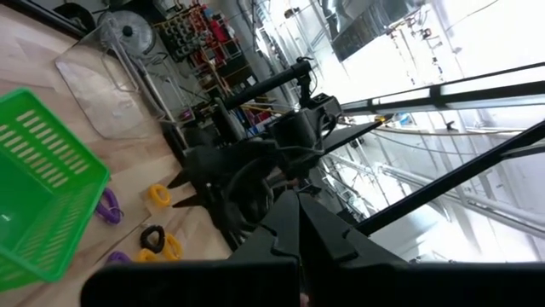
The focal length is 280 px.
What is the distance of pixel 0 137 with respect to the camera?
0.270 metres

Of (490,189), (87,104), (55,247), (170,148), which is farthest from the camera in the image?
(490,189)

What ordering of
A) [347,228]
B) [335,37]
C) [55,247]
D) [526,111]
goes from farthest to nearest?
[335,37] > [526,111] > [55,247] > [347,228]

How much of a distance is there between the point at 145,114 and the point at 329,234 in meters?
0.557

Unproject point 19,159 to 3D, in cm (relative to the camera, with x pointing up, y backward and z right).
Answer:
(-0.4, -28.3, -26.5)

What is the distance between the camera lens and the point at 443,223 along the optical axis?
3.261 metres

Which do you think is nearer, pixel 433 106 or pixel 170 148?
pixel 170 148

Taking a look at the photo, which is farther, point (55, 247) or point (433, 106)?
point (433, 106)

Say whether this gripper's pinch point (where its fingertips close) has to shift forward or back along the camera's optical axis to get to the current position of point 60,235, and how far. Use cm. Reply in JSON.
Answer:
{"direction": "forward", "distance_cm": 12.6}

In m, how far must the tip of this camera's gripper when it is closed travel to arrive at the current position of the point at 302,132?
0.270

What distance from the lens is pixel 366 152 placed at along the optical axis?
175.78 inches

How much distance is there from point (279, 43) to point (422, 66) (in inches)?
79.17

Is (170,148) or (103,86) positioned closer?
(103,86)

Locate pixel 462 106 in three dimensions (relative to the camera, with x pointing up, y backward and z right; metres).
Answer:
(0.441, -2.414, 1.660)

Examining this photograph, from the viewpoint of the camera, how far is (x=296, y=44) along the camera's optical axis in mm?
4117

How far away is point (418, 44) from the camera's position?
2930mm

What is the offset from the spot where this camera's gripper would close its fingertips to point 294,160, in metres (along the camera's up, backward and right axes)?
(0.013, -0.269, 0.016)

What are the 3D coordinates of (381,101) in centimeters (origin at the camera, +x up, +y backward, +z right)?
(67.7, -338.8, 131.8)

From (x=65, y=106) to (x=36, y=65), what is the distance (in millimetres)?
74

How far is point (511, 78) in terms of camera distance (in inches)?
78.45

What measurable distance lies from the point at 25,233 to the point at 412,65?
11.430 ft

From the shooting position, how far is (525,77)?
190.5cm

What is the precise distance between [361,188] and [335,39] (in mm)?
2216

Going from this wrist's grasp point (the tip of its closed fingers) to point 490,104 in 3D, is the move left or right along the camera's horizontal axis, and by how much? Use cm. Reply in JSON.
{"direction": "right", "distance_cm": 171.4}

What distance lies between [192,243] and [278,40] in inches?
155.87

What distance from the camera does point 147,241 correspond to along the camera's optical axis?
0.421 m

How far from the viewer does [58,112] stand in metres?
0.416
